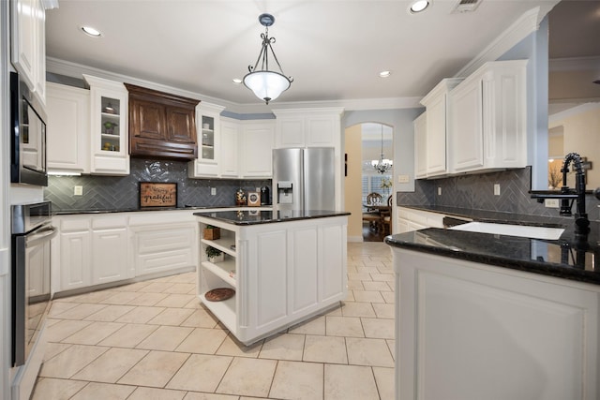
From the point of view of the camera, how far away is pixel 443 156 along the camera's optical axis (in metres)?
3.00

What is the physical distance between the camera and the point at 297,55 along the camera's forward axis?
9.23ft

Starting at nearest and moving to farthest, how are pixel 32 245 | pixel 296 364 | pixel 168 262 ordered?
pixel 32 245 → pixel 296 364 → pixel 168 262

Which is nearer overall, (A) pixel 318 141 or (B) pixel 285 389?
(B) pixel 285 389

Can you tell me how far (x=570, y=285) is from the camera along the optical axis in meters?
0.56

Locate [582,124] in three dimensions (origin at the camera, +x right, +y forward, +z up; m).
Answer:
(2.66, 2.30, 0.72)

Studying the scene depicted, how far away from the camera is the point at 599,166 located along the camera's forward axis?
2.12 meters

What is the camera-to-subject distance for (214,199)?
425 centimetres

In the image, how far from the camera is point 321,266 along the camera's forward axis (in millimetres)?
2092

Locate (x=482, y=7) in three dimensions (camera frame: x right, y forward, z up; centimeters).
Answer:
(155, 208, 164)

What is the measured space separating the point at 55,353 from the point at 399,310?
226 cm

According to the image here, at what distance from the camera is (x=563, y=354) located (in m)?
0.57

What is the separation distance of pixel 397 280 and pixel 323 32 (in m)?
2.45

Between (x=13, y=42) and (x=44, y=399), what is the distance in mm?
1760

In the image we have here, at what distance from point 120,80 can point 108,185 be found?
1.40 m

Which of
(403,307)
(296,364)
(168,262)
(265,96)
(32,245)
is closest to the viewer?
(403,307)

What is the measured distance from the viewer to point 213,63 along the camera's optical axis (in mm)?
2986

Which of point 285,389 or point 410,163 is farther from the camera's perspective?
point 410,163

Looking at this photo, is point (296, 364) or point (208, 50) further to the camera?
point (208, 50)

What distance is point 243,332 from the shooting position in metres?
1.67

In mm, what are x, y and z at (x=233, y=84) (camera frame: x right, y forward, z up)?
(-982, 3627, 1713)

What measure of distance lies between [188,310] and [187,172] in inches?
91.5

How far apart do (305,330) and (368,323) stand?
21.2 inches
